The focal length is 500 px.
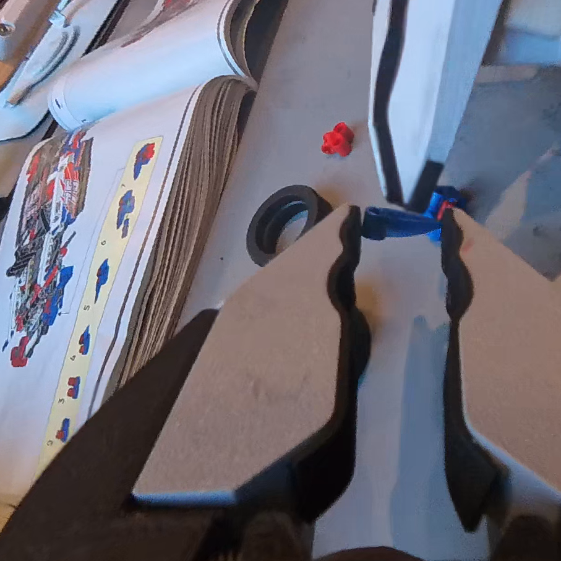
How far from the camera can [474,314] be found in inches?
3.42

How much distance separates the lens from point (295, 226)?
24.8 centimetres

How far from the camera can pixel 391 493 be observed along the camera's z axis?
0.530 feet

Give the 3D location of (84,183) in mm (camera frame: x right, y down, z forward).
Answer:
(-113, -61, 343)

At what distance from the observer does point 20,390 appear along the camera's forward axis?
0.315 m

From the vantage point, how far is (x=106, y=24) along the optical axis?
59.3cm

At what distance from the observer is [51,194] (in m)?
0.373

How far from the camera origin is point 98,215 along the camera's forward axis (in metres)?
0.313

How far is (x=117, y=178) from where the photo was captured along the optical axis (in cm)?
31.4

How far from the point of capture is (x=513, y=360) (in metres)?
0.077
